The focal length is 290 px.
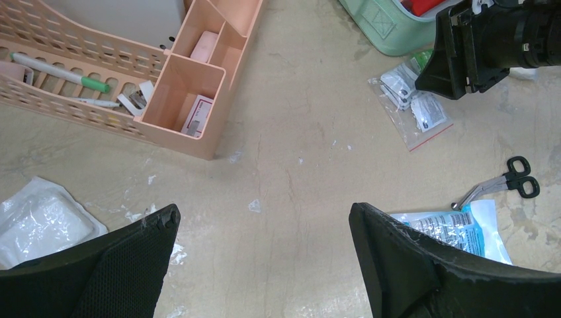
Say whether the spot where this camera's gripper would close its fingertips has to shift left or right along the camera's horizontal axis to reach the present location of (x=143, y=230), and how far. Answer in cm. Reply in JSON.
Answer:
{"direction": "left", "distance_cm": 4.7}

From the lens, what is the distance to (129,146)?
0.36 metres

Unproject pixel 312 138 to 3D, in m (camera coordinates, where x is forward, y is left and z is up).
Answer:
(0.390, -0.038, 0.031)

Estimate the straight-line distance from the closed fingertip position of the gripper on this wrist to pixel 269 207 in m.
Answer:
0.22

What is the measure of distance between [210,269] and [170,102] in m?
0.20

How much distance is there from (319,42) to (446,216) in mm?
303

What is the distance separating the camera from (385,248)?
0.11 metres

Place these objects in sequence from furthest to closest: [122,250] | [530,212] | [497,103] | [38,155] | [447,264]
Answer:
[497,103], [530,212], [38,155], [122,250], [447,264]

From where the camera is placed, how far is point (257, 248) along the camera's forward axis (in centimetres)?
34.8

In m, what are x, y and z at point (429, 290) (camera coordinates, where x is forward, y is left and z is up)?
(0.080, -0.041, -0.037)

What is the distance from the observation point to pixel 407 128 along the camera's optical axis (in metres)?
0.41

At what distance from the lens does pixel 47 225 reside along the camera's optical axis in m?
0.31

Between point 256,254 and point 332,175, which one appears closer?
point 256,254

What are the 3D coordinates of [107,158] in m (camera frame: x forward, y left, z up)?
(0.351, 0.221, 0.005)

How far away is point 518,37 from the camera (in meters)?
0.26

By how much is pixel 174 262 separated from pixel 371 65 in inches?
15.09

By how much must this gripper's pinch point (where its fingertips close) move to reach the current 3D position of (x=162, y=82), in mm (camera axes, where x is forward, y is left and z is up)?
(150, 121, 108)

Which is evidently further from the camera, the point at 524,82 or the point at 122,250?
the point at 524,82

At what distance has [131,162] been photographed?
354 millimetres

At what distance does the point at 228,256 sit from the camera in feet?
1.12

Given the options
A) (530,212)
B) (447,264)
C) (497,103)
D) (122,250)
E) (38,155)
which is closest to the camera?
(447,264)

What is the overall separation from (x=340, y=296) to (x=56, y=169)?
14.87 inches

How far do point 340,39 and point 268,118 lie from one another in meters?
0.17

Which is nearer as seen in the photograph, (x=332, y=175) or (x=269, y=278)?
(x=269, y=278)

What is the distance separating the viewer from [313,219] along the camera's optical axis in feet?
1.20

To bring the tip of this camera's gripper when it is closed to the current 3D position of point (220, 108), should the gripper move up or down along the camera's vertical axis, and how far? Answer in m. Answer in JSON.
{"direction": "up", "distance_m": 0.086}

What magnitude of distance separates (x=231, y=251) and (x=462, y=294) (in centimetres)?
30.7
